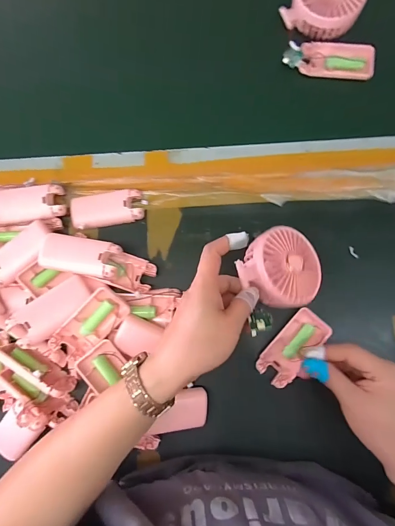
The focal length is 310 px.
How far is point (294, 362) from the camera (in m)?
0.351
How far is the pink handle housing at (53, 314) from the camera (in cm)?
35.4
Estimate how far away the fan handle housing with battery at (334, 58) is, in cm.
40.6
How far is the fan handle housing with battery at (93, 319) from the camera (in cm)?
35.5
